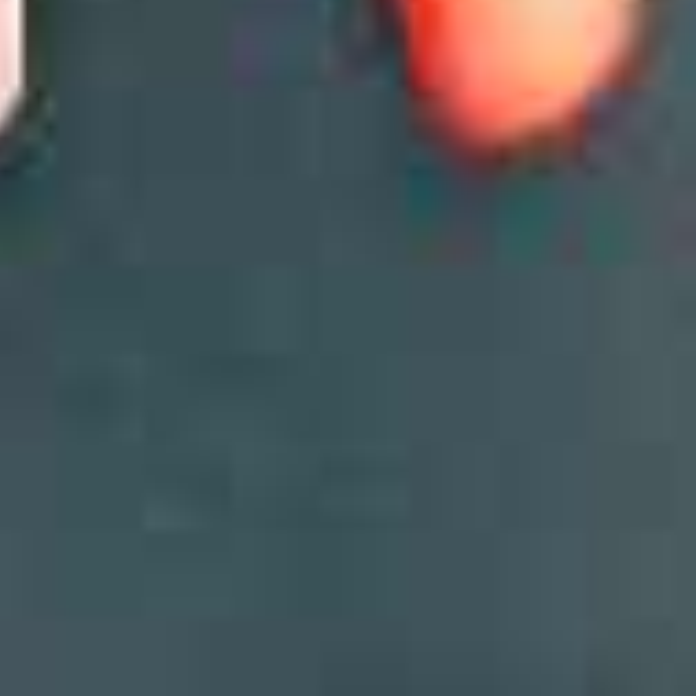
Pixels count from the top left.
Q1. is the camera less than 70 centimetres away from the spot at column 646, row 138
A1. Yes

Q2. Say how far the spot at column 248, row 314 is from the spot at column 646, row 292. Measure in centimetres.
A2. Going straight from the spot at column 248, row 314 to the spot at column 646, row 292 covers 9.7 centimetres.

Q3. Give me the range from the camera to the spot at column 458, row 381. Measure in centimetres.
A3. In this image, the depth of the spot at column 458, row 381 is roughly 34.0 centimetres.

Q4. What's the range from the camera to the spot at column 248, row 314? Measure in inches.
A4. From the lens, the spot at column 248, row 314 is about 13.0 inches away.

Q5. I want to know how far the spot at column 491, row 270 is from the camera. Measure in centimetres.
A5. In camera coordinates, the spot at column 491, row 270 has a depth of 33.4 centimetres.

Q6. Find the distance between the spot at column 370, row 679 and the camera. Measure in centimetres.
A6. The camera is separated from the spot at column 370, row 679 by 35.5 centimetres.

